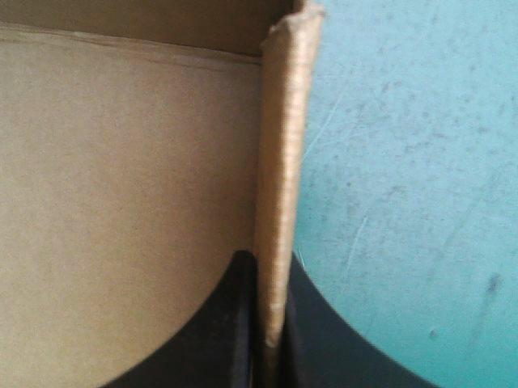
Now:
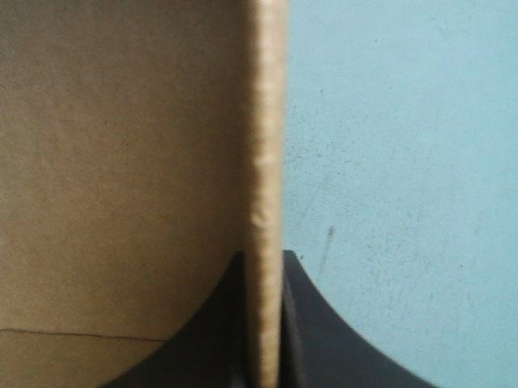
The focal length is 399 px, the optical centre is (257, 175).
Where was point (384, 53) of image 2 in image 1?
out of view
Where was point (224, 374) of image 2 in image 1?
on the gripper
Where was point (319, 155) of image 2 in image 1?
[485, 129]
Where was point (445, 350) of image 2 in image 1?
out of view
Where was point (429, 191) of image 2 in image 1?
out of view
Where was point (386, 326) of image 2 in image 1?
out of view
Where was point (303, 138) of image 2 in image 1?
[452, 91]
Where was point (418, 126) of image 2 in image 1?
out of view
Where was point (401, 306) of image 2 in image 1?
out of view
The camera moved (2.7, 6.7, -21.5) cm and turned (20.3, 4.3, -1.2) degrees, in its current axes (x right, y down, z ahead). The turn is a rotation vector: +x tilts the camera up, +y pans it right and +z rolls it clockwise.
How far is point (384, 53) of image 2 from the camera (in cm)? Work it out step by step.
Same point in image 1: out of view, so can't triangulate
Depth ≈ 43.2 cm
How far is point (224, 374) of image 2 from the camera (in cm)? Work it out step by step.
Same point in image 1: it moves with the camera, so can't triangulate
Depth ≈ 6.2 cm
